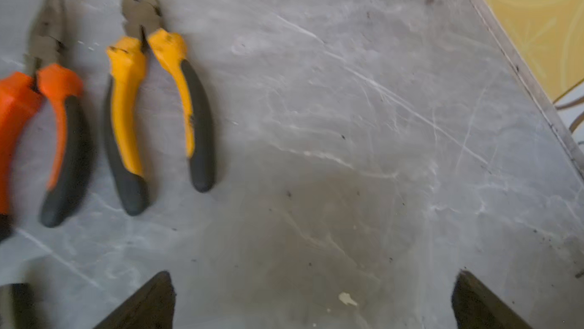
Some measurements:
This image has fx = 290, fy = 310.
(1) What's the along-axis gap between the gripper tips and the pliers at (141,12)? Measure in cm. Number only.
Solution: 14.8
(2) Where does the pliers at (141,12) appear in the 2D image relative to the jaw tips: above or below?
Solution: above
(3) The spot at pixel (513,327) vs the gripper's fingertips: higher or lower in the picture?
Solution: lower
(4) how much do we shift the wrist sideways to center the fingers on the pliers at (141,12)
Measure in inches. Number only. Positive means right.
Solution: -4.7
